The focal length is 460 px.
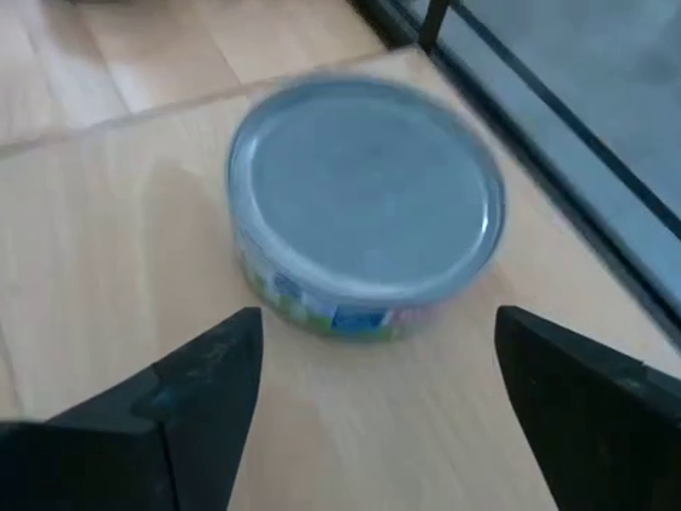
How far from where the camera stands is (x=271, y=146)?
0.13 meters

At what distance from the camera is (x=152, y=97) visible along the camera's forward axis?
9.41 inches

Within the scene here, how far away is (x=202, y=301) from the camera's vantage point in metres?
0.14

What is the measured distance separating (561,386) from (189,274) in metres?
0.11

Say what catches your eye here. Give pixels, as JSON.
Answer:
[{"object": "silver-topped tin", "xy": [368, 200]}]

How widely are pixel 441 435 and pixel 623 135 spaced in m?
1.69

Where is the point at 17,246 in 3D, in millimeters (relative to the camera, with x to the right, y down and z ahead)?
(-101, -3, 142)

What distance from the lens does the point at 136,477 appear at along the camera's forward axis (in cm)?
5.2

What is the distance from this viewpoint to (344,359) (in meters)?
0.14

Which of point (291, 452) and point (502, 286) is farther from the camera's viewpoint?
point (502, 286)

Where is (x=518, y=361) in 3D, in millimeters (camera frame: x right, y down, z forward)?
(37, 22, 97)

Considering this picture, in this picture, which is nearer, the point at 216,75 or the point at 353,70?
the point at 353,70

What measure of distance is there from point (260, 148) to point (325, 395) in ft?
0.24

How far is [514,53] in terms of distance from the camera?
5.321 feet

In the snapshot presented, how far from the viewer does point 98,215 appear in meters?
0.15

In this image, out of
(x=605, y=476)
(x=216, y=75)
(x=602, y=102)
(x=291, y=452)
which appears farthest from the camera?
(x=602, y=102)

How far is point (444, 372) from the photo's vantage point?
0.14 meters
